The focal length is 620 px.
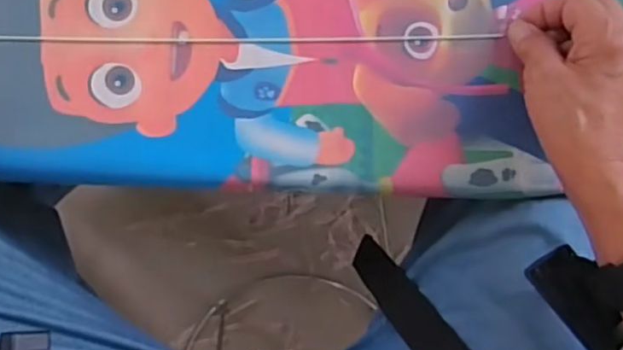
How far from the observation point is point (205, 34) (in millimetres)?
425

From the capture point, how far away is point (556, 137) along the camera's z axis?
0.387 m

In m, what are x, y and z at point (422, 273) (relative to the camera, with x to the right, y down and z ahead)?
(0.086, 0.076, 0.494)

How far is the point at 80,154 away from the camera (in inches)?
16.57

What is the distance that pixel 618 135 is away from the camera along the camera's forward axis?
0.377 meters

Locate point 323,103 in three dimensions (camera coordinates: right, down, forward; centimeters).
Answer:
(0.8, -5.1, 43.6)

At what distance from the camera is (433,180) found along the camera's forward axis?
1.461 ft

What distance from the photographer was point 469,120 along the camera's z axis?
0.447 m

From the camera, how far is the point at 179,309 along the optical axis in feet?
3.092

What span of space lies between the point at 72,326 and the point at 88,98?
0.523ft

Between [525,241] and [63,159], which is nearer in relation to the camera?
[63,159]

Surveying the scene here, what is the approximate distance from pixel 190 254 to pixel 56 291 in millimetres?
490

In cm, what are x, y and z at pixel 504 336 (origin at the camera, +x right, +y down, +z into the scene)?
(13.2, 11.0, 43.9)

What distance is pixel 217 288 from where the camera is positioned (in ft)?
3.108

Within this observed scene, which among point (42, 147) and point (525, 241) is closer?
point (42, 147)

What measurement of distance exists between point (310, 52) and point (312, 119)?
0.156 ft

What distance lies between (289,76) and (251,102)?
0.033 meters

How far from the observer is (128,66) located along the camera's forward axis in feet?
1.379

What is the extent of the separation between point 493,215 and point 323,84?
0.534 feet
